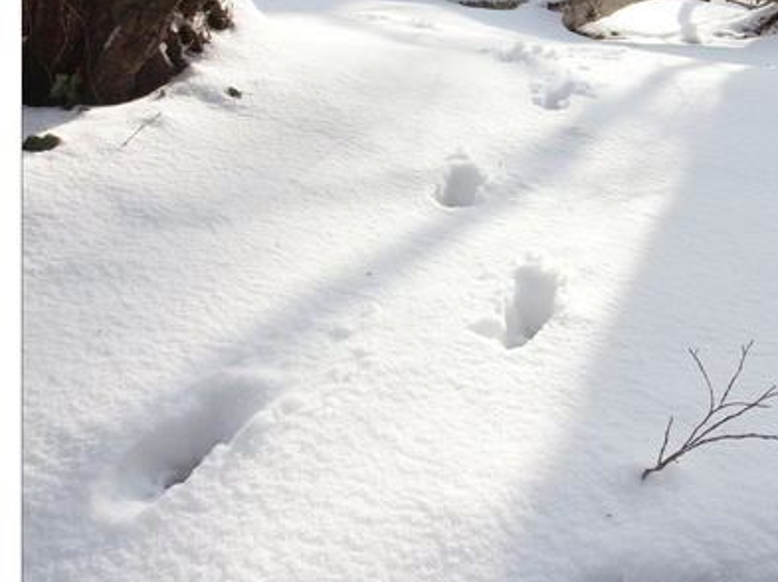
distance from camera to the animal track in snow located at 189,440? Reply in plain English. Around 109.0 cm.
